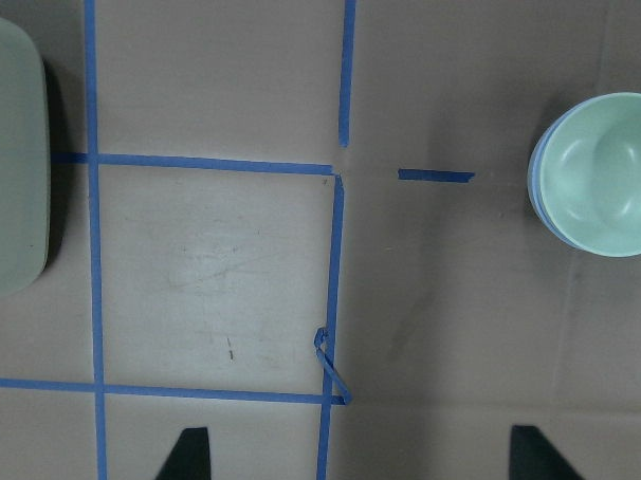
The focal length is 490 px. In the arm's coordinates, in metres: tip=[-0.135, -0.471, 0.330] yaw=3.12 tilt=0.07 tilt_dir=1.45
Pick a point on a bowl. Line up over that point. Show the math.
Bowl: at (594, 161)
Spot straight below the gripper: (339, 254)
Gap right in the picture ≈ 0.241 m
Gap up in the picture ≈ 0.089 m
Picture right, in the arm's axes = (cos(yaw), sin(yaw)) = (cos(3.12), sin(3.12)) = (-1.000, 0.022)
Picture up, in the arm's axes = (-sin(yaw), cos(yaw)) = (-0.022, -1.000)
Move = gap right × picture right + gap up × picture up = 0.241 × (-1.000, 0.022) + 0.089 × (-0.022, -1.000) = (-0.243, -0.084) m
Goal = tip + move = (-0.135, -0.471) + (-0.243, -0.084) = (-0.378, -0.555) m
Distance to move = √((-0.243)² + (-0.084)²) = 0.257 m
Lined up already (within 0.02 m)? 0.257 ≥ 0.02, so no
